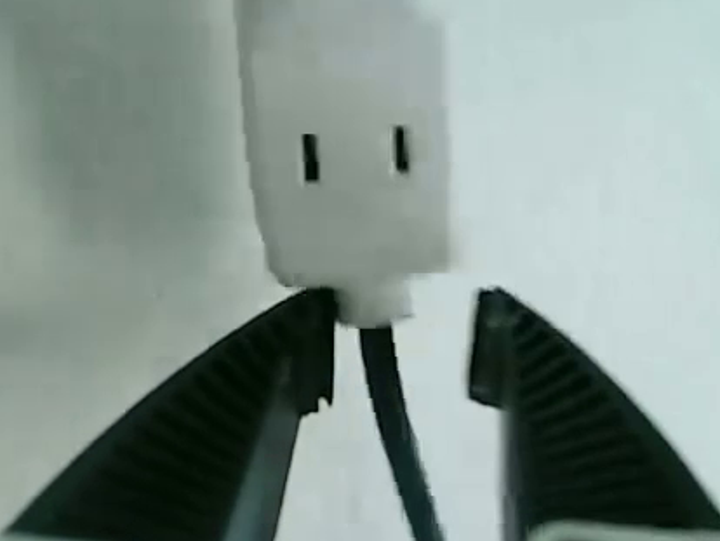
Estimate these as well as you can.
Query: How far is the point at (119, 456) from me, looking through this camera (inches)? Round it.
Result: 4in.
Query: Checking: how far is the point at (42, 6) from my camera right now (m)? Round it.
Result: 0.13m.
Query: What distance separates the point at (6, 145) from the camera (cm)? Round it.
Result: 13cm.
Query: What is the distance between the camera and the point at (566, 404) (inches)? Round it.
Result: 4in.
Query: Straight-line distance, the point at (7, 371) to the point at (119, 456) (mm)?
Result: 50mm.
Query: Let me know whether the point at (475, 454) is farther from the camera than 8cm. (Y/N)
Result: Y.
